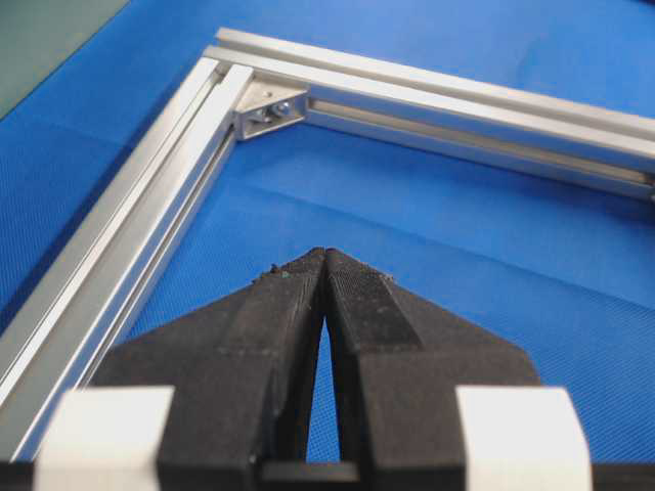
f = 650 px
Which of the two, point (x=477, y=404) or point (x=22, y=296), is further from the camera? It's point (x=22, y=296).
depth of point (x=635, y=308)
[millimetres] I'd say 282mm.
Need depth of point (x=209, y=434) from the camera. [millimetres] 64mm, roughly.
